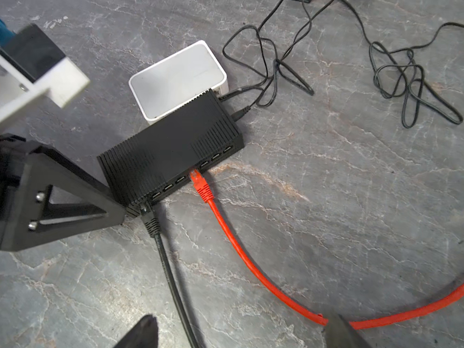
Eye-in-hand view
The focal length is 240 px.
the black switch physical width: 2.8 inches
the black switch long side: 5.5 inches
